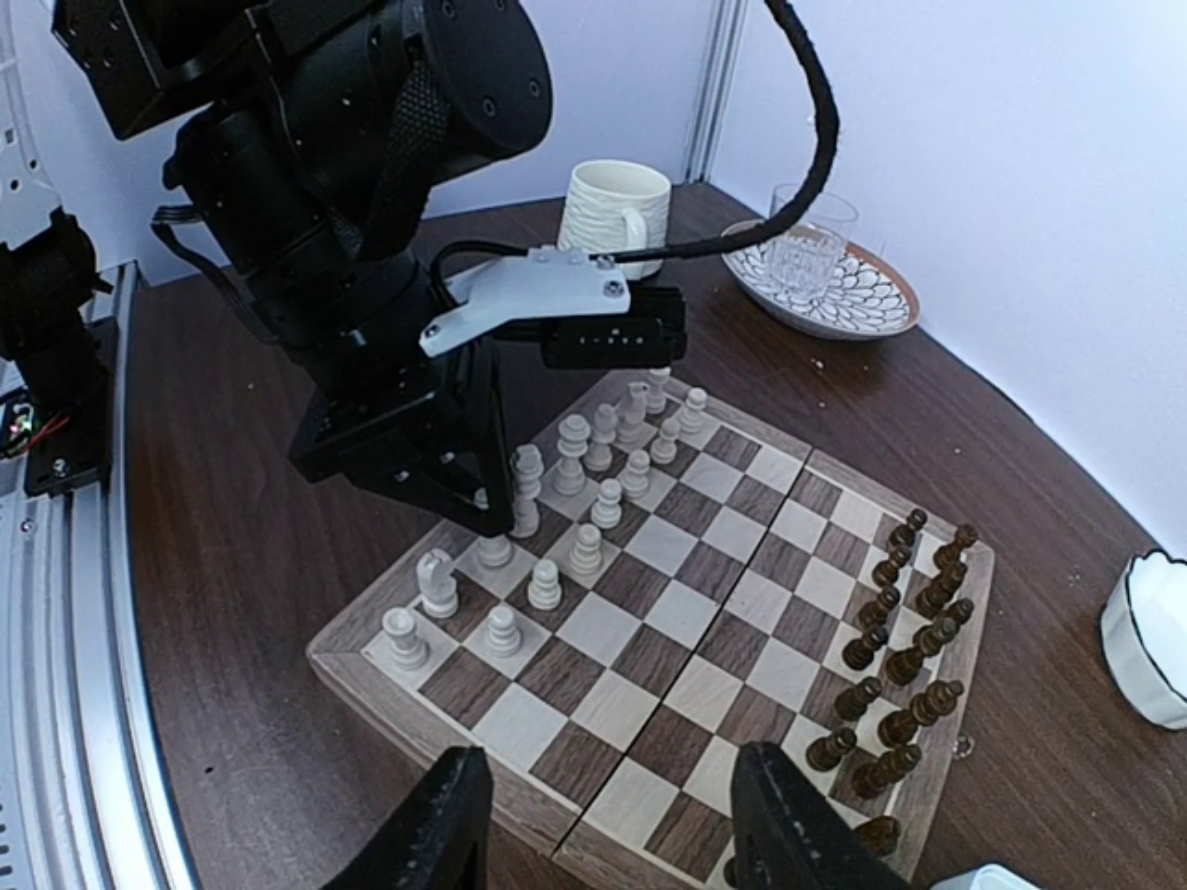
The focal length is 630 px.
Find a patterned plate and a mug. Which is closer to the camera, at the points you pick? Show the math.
Patterned plate: pixel (867, 305), depth ≈ 58.2 cm
Mug: pixel (620, 199), depth ≈ 50.2 cm
Depths: 50.2 < 58.2
Closer to the camera: mug
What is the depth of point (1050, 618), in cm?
34.4
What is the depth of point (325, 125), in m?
0.138
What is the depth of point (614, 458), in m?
0.367
